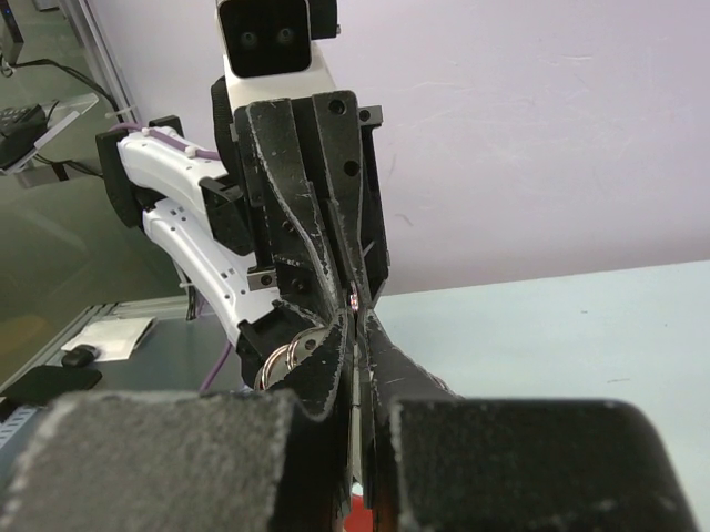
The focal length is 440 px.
Any idea how far the point at (181,17) is from the point at (687,286)?
A. 0.510 m B. 0.303 m C. 0.858 m D. 0.181 m
Answer:
C.
Compare the depth of the point at (403,419) and the point at (568,319); which is closer to the camera?
A. the point at (568,319) B. the point at (403,419)
Answer:
B.
the point at (63,354) or the point at (687,286) nearer to camera
A. the point at (63,354) B. the point at (687,286)
Answer:
B.
the depth at the point at (181,17)?
A. 0.641 m B. 1.100 m
Answer:
A.
Let me know the depth of the point at (437,74).
A. 1.344 m B. 0.643 m
Answer:
B.
What's the camera's distance to the point at (447,90)?
A. 0.652 m B. 0.322 m C. 0.159 m
Answer:
A.
What is the true 3D distance from the point at (447,90) to the point at (568,319)?
A. 0.691 m B. 0.384 m
Answer:
B.
Could you work out the distance between the point at (403,419) and the point at (437,74)?
A. 0.380 m B. 0.116 m C. 0.688 m D. 0.210 m
Answer:
C.
